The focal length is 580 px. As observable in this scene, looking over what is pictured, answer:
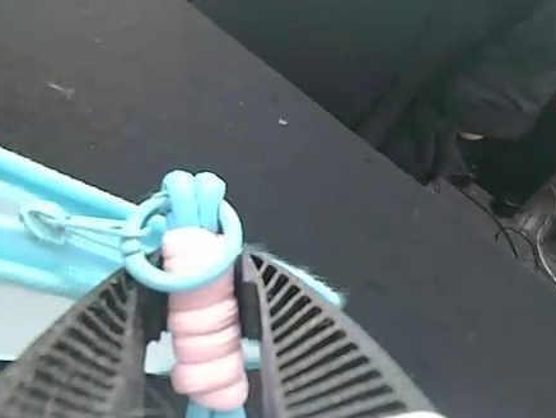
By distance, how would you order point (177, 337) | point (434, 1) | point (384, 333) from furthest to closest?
point (434, 1)
point (384, 333)
point (177, 337)

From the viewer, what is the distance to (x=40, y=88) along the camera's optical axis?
0.399 metres

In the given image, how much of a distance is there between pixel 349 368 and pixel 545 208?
4.985ft

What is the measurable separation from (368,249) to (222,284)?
0.294 metres

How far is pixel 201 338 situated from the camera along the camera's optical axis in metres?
0.118

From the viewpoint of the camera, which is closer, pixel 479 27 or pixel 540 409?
pixel 540 409

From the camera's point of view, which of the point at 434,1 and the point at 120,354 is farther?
the point at 434,1

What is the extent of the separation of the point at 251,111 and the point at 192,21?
0.117m

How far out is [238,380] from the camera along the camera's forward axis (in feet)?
0.399

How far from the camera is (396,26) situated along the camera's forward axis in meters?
0.662

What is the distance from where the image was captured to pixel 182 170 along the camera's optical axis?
1.298ft

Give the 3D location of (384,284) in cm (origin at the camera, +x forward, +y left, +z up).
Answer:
(39.0, -7.0, -4.9)

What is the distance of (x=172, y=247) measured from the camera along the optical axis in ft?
0.394

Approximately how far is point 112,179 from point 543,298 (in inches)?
12.23

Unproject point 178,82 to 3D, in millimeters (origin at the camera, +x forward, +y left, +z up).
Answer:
(448, 79, 100)

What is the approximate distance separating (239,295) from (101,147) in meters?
0.293

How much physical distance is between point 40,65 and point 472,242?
345 millimetres

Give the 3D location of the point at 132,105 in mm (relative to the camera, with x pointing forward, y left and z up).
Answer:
(418, 107, 77)

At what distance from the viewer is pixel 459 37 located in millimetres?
637

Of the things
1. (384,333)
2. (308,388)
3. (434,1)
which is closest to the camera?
(308,388)

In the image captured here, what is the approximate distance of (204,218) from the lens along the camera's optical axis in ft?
0.407

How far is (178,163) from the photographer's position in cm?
39.8

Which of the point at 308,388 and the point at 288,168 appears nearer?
the point at 308,388
